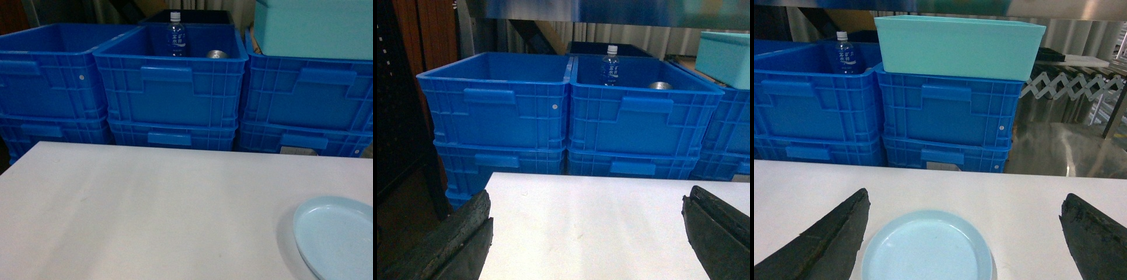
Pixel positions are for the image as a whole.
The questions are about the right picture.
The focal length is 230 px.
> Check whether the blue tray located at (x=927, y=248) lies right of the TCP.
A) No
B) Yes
A) No
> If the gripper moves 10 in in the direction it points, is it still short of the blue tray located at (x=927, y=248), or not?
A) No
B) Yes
A) No
